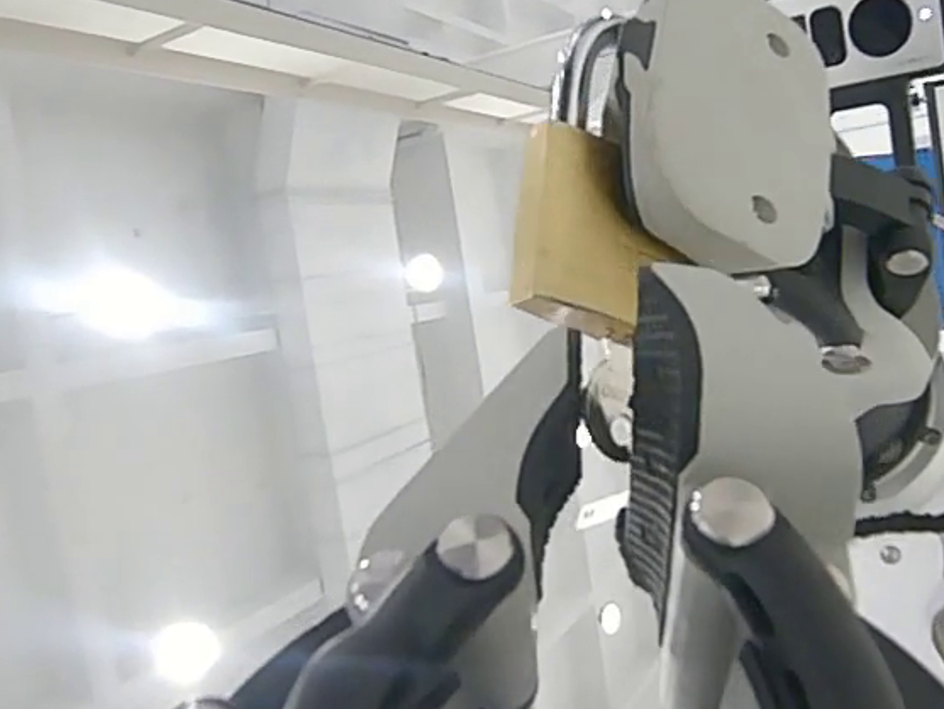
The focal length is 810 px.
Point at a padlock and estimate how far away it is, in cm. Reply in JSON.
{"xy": [571, 233], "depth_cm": 13.8}
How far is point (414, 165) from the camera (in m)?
4.89
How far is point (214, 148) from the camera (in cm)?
375.4
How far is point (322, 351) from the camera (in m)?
3.98
